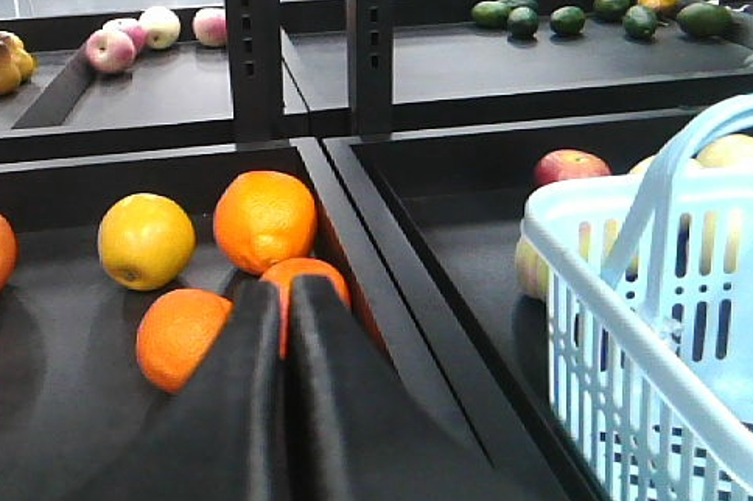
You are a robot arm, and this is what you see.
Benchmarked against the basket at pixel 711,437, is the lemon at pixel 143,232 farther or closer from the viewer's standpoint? Farther
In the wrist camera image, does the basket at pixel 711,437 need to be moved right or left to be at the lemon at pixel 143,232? Left
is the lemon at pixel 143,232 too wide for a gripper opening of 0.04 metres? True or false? True
